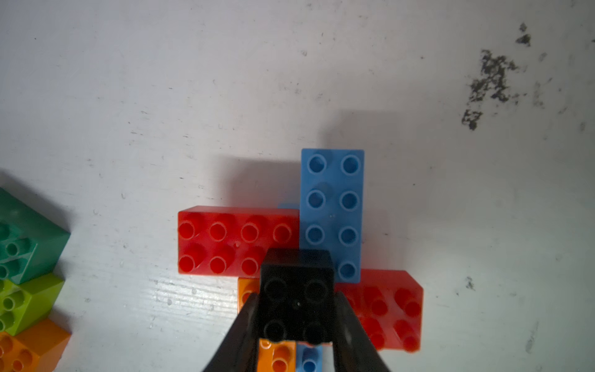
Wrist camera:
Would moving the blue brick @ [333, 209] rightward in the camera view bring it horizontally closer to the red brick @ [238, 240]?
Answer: no
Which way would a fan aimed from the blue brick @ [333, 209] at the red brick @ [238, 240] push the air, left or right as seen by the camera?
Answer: left
